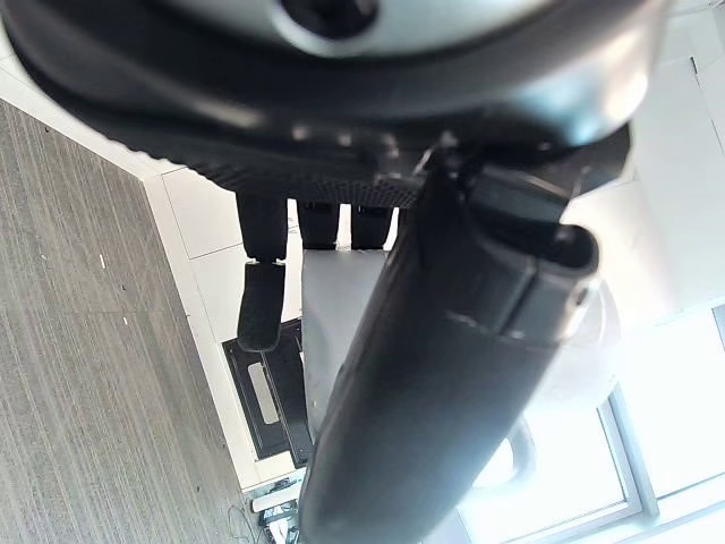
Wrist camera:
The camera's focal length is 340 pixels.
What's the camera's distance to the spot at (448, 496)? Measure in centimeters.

7.4cm

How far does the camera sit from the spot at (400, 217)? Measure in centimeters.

12.8cm

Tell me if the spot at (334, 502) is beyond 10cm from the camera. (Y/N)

N

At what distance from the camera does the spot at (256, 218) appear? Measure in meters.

0.137m

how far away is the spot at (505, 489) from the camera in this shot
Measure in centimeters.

13.2cm

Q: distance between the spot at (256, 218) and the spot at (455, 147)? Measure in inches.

4.1in

